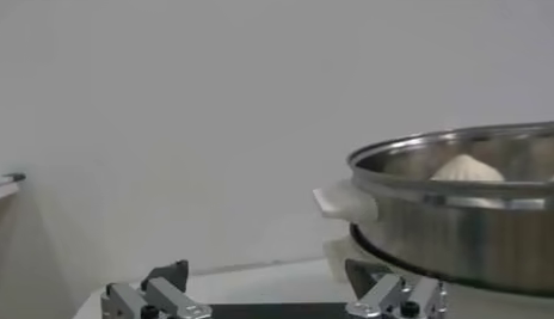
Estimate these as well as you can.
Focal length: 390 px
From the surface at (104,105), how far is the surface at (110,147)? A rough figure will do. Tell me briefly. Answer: It comes to 3 in.
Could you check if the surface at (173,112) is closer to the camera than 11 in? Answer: No
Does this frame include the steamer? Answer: Yes
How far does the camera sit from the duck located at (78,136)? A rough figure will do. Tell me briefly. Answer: I can't tell, because I don't see any duck.
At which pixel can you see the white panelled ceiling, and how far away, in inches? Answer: This image doesn't seem to have a white panelled ceiling in it.
